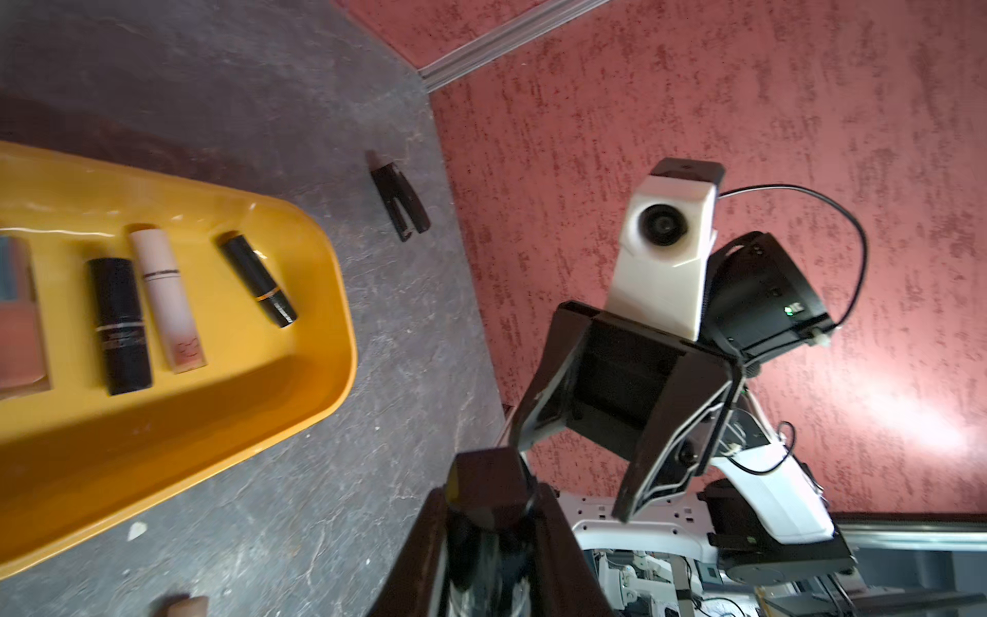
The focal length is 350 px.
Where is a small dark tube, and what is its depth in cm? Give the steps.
Location: (118, 303)
Endpoints: (109, 258), (130, 391)
Size in pixels = √((130 − 109)² + (391 − 258)²) = 135 px
Physical size ≈ 7.6 cm
Depth = focal length × physical size / size in pixels = 350 × 7.6 / 135 = 19.7 cm
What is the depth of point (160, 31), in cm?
27.7
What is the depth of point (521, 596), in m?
0.074
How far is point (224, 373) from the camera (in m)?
0.272
